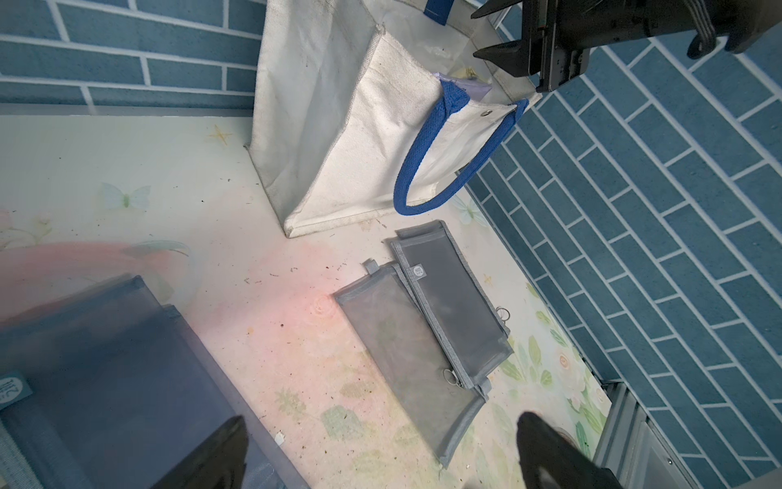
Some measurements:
<question>left or right of the gripper, the bag at pixel [348, 157]? Return JSON.</question>
<answer>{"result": "left"}</answer>
<question>tool tip to the grey pouch at pixel [376, 301], distance please
Use inches. Return JSON.</question>
<answer>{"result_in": 11.1}</answer>
<question>Along the approach direction, how far must the gripper still advance to reach the bag at pixel [348, 157] in inches? Return JSON.</question>
<answer>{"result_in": 9.6}</answer>
